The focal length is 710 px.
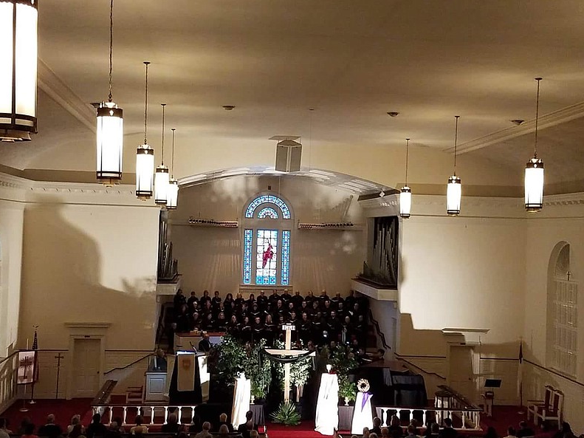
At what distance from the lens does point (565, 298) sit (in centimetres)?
1804

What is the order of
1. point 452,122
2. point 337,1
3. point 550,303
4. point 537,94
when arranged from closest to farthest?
point 337,1 < point 537,94 < point 452,122 < point 550,303

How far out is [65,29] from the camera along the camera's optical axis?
8.21 m

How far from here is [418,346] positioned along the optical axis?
65.5 ft

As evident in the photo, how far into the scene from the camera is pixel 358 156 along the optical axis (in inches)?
788

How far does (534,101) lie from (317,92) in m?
3.55

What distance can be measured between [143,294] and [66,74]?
9.46 metres

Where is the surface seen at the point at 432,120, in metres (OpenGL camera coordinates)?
(2.85, 2.01, -14.47)

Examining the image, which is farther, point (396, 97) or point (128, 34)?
point (396, 97)

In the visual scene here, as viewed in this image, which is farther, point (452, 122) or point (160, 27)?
point (452, 122)

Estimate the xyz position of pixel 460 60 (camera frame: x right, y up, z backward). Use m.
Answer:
(2.15, 2.03, -9.11)

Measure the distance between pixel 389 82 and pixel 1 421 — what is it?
823 centimetres

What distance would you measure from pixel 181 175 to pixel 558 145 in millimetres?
9811

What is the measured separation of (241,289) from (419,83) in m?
17.1

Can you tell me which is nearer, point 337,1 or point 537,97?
point 337,1

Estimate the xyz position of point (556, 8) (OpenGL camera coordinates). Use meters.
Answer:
(2.52, 2.01, -6.79)

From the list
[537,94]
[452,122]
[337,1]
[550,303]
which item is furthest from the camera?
[550,303]

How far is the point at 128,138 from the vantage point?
62.5 feet

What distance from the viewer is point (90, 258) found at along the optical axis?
1915 centimetres

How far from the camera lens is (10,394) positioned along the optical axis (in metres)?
18.2

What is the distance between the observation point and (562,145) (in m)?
14.7

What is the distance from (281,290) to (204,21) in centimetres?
1979

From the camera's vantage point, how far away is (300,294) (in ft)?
88.3
